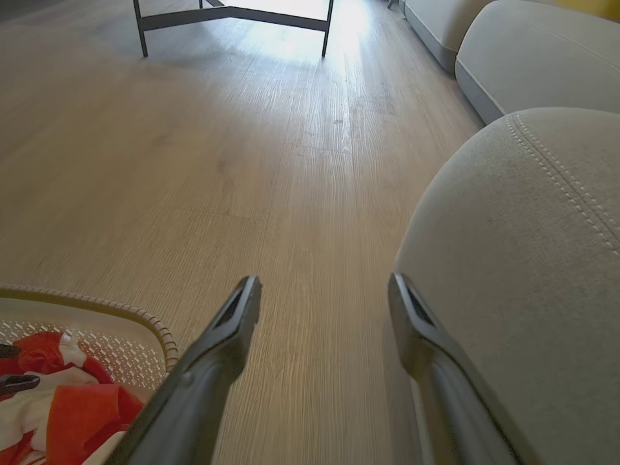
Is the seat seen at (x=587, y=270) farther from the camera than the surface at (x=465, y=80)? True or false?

False

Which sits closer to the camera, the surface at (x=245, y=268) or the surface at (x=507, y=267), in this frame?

The surface at (x=507, y=267)

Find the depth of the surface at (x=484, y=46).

1077 millimeters

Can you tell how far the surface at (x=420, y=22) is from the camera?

1763 millimeters

